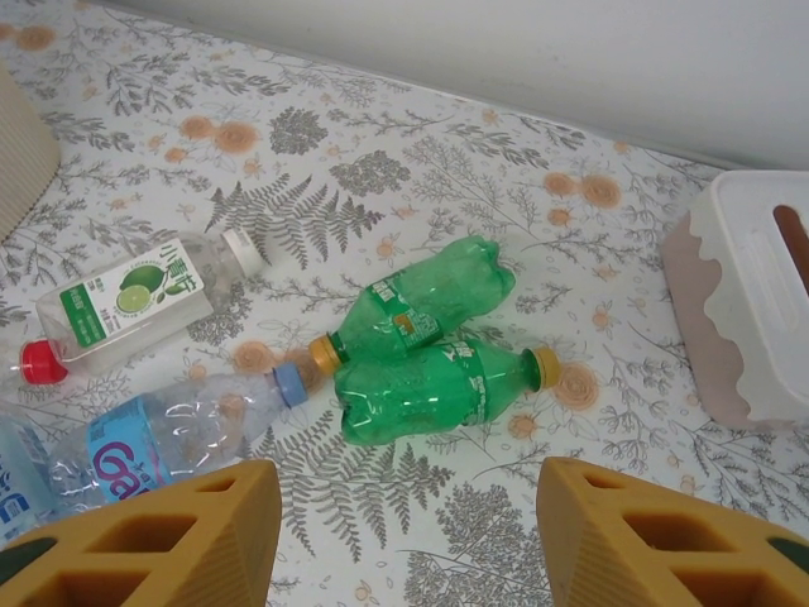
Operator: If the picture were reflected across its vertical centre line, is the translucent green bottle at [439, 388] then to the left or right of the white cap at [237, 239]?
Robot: left
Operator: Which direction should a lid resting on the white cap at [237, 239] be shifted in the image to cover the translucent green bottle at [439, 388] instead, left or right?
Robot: right
